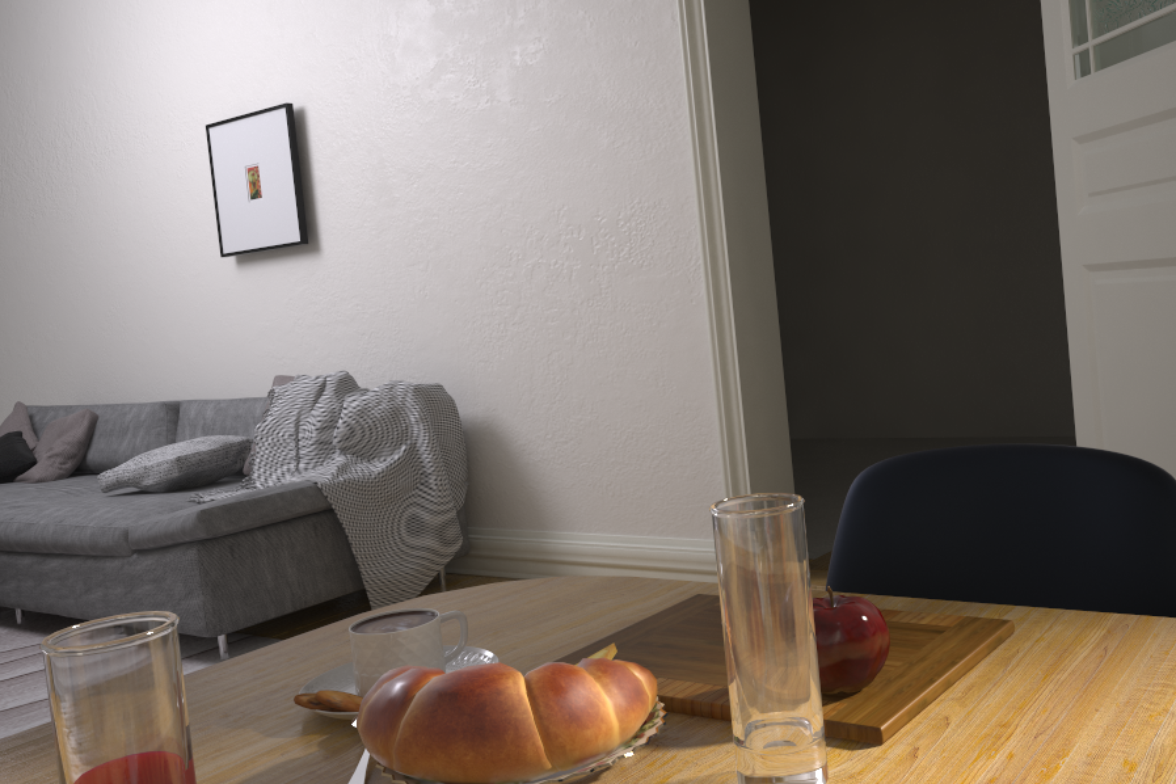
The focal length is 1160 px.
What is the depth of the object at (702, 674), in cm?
76.6
